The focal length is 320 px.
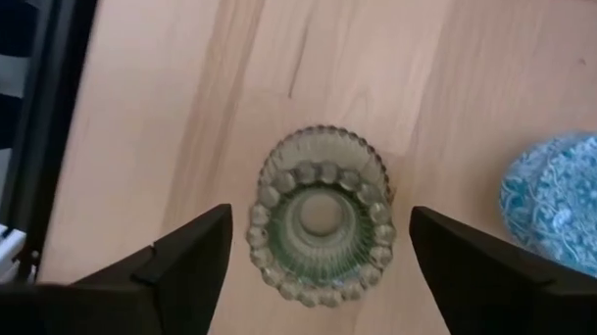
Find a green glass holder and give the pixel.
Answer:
(321,215)

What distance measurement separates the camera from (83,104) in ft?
0.59

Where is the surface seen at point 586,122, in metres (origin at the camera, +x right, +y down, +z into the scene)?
(0.143, -0.022, 0.157)

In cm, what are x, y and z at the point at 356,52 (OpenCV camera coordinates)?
(3.0, -6.0, 16.5)

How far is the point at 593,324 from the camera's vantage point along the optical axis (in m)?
0.05

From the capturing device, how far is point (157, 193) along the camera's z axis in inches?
6.99

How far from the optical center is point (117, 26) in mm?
175

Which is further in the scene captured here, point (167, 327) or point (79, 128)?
point (79, 128)

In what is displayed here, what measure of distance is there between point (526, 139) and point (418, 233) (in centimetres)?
10.3

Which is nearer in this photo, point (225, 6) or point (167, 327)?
point (167, 327)

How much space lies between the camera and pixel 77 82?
0.18 metres

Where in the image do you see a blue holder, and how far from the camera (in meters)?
[564, 203], 0.124 meters

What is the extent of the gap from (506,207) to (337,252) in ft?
0.27

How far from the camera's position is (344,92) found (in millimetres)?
166

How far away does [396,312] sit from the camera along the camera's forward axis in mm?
170

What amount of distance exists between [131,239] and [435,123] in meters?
0.18

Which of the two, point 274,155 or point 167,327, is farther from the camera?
point 274,155

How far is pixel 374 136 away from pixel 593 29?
116 mm

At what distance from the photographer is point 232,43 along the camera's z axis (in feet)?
0.56
